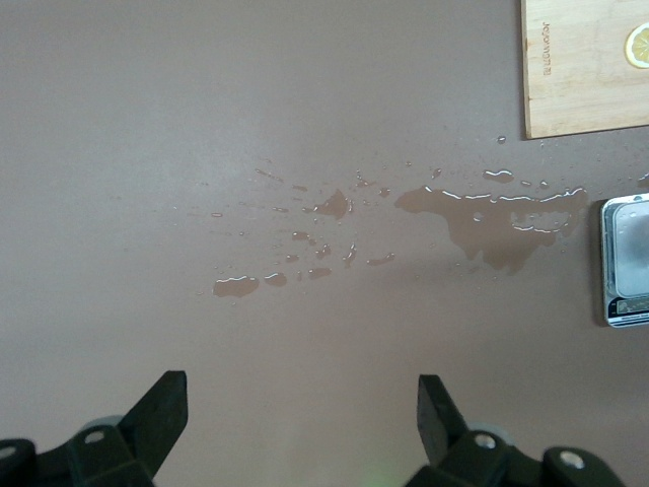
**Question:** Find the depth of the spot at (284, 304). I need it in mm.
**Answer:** 626 millimeters.

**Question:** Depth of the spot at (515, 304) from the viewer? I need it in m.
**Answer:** 0.625 meters.

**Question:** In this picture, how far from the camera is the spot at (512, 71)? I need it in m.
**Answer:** 0.563 meters.

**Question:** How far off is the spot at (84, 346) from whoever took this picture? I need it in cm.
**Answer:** 63.9 centimeters.

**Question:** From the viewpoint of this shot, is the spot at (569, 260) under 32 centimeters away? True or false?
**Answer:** False.

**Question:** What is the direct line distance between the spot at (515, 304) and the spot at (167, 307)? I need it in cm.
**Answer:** 55.6 centimeters.

